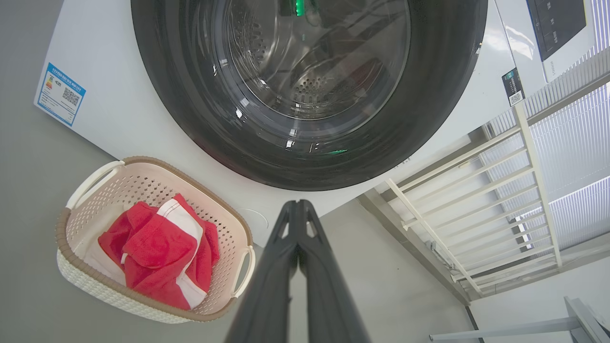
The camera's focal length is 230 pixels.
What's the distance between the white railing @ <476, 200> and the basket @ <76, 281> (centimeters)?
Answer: My estimate is 202.8 centimeters.
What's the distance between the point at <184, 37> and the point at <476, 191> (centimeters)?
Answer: My estimate is 185.4 centimeters.
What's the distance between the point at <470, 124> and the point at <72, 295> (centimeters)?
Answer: My estimate is 70.3 centimeters.
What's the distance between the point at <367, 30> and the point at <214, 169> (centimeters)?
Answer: My estimate is 36.9 centimeters.
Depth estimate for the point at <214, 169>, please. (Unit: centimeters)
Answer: Somewhere near 47.5 centimeters.
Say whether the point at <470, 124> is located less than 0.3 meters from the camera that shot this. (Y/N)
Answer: N.
